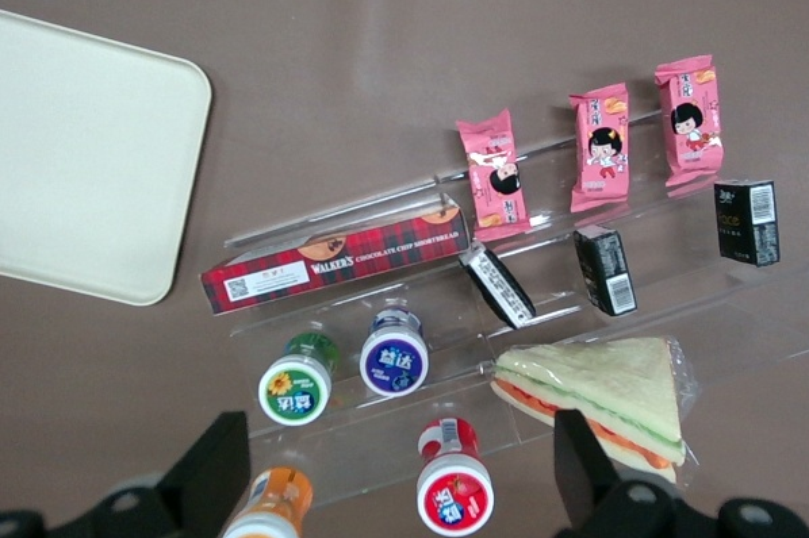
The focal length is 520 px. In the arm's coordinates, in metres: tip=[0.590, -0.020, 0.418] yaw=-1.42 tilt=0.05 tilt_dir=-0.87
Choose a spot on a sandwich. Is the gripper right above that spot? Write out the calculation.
Sandwich: pixel (604, 392)
Going straight down, the gripper lands at: (415, 260)
Gap right in the image ≈ 0.134 m
Gap up in the image ≈ -0.084 m
Image right, in the arm's axes = (cos(yaw), sin(yaw)) = (cos(-1.42), sin(-1.42)) = (0.150, -0.989)
Image up, in the arm's axes = (-sin(yaw), cos(yaw)) = (0.989, 0.150)
Move = gap right × image right + gap up × image up = 0.134 × (0.150, -0.989) + (-0.084) × (0.989, 0.150) = (-0.063, -0.145) m
Target = tip + move = (0.590, -0.020) + (-0.063, -0.145) = (0.527, -0.165) m
Length of the move = √((-0.063)² + (-0.145)²) = 0.158 m
Lined up (within 0.02 m)? 0.158 ≥ 0.02, so no
